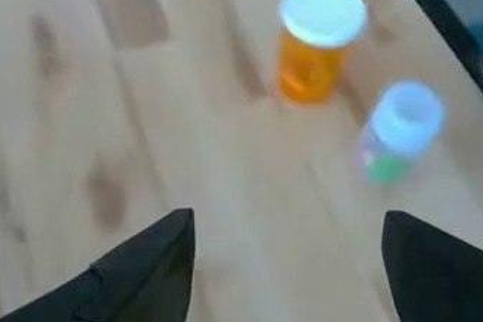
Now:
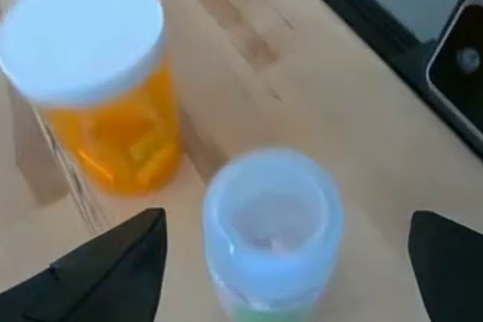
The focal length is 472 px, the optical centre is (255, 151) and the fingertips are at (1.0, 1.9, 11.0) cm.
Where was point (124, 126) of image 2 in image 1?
[304, 64]
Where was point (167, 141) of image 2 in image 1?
[326, 77]
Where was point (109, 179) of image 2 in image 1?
[296, 89]
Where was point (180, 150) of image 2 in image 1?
[331, 83]
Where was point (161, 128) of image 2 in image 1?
[324, 69]
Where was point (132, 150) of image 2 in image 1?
[309, 77]
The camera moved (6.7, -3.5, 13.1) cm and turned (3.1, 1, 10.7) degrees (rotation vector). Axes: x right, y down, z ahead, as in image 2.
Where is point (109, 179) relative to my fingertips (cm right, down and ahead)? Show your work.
In image 1: (296, 89)
Lens distortion: small
Corrected for the turn = (296, 89) rotated by (-3.1, -1, -10.7) degrees = (278, 109)
Disparity in x = 278 - 109 = 169 px
Pixels from centre = 278 - 255 = 23 px
Depth = (focal length * move right - pixels from centre * move ahead) / disparity = (472 * 6.7 - 23 * 13.1) / 169 = (3162.4 - 301.3) / 169 = 2861.1 / 169 = 16.9 cm
Right of the camera = (x - centre x) * depth / focal length = (109 - 255) * 16.9 / 472 = -5.2 cm
Down from the camera = (y - centre y) * depth / focal length = (179 - 151) * 16.9 / 472 = 1.0 cm
Offset = (right, down, depth) - fingertips = (-5.2, 1.0, 16.9) - (1.0, 1.9, 11.0) = (-6.2, -0.9, 5.9) cm
Would closing now pinch that exact spot? no
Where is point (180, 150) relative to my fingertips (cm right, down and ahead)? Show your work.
In image 1: (331, 83)
Lens distortion: small
Corrected for the turn = (331, 83) rotated by (-3.1, -1, -10.7) degrees = (311, 97)
Disparity in x = 311 - 180 = 131 px
Pixels from centre = 311 - 255 = 56 px
Depth = (focal length * move right - pixels from centre * move ahead) / disparity = (472 * 6.7 - 56 * 13.1) / 131 = (3162.4 - 733.6) / 131 = 2428.8 / 131 = 18.5 cm
Right of the camera = (x - centre x) * depth / focal length = (180 - 255) * 18.5 / 472 = -2.9 cm
Down from the camera = (y - centre y) * depth / focal length = (150 - 151) * 18.5 / 472 = 0.0 cm
Offset = (right, down, depth) - fingertips = (-2.9, 0.0, 18.5) - (1.0, 1.9, 11.0) = (-3.9, -1.9, 7.5) cm
Would closing now pinch that exact spot? no
